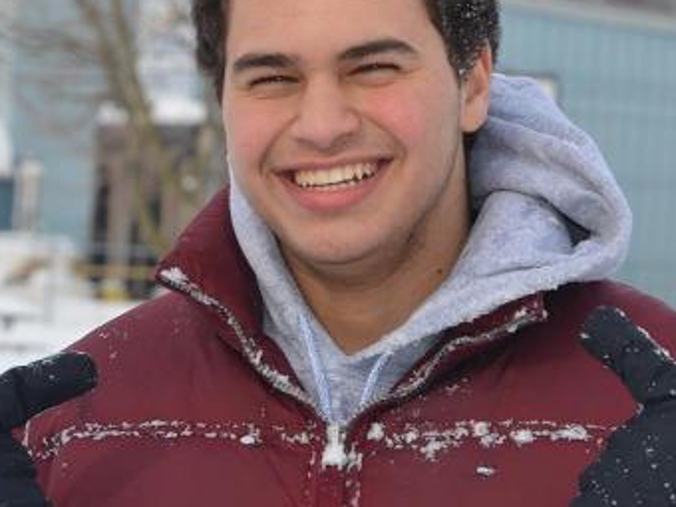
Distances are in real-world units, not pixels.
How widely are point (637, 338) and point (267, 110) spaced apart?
0.61 metres

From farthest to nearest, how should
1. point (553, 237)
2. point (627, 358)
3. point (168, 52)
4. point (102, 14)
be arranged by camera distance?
point (168, 52) → point (102, 14) → point (553, 237) → point (627, 358)

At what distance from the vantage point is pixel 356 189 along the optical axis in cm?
235

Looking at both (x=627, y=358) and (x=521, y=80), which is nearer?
(x=627, y=358)

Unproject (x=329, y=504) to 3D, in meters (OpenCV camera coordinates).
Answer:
(-0.01, 0.31, 2.22)

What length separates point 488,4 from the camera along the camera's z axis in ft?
8.06

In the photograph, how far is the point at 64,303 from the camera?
24740mm

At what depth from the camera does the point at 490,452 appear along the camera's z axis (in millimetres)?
2240

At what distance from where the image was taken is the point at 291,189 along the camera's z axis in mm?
2383

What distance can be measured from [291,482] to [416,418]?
0.58 ft

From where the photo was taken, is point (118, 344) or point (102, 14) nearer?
point (118, 344)

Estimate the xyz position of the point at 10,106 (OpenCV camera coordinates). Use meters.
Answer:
(-5.76, -2.59, 32.13)

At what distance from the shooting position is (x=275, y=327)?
2438 mm

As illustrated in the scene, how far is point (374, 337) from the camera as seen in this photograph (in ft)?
8.08

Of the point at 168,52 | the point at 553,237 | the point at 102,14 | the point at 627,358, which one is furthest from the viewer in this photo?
the point at 168,52

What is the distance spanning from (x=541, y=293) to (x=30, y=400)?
66 centimetres

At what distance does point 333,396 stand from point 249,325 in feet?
0.48

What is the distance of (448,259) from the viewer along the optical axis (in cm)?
248

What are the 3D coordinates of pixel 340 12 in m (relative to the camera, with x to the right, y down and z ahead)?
(0.00, -0.30, 2.28)

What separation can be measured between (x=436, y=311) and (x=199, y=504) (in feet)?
1.25

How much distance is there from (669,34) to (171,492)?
23.6 m

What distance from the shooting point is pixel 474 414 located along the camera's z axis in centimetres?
227

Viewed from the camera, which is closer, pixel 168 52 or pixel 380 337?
pixel 380 337
